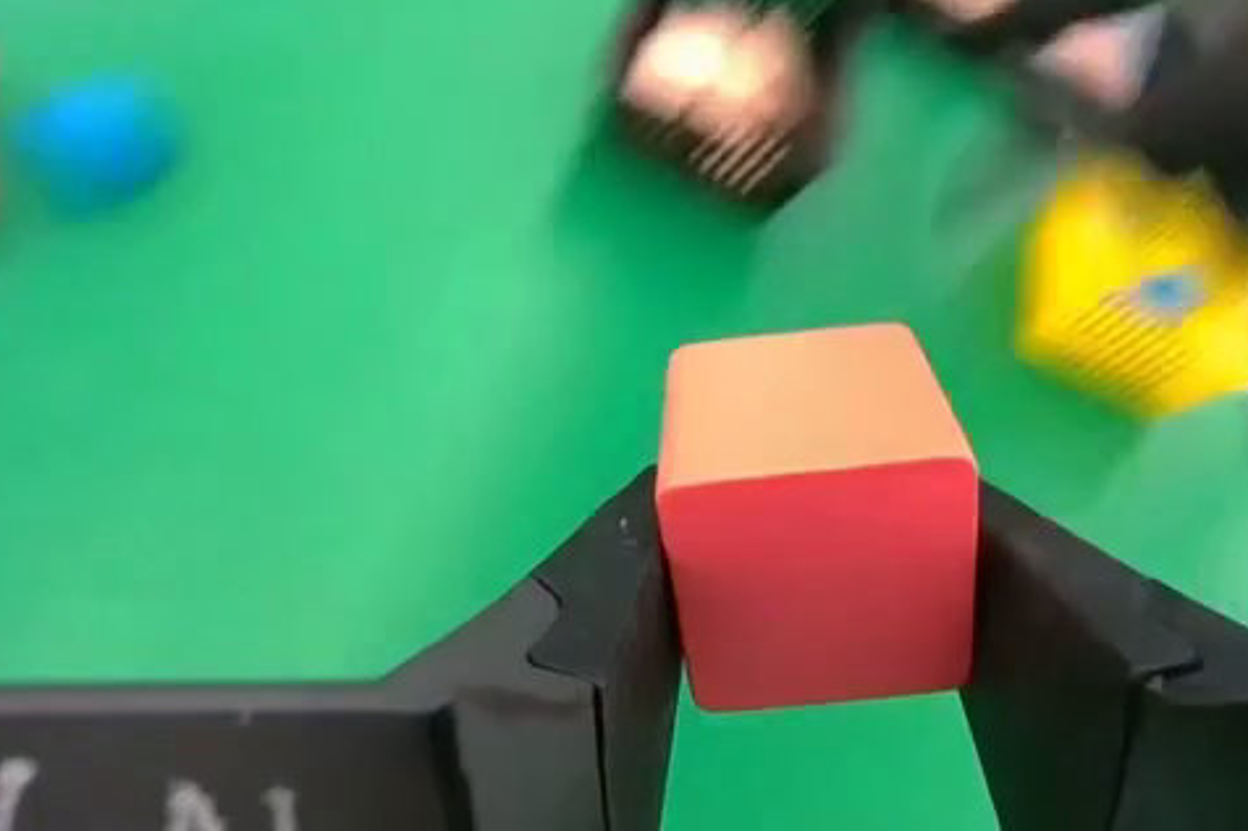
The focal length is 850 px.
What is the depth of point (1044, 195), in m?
0.528
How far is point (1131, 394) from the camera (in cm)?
43.9
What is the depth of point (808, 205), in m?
0.430
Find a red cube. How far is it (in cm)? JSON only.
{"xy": [816, 512], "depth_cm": 8.1}
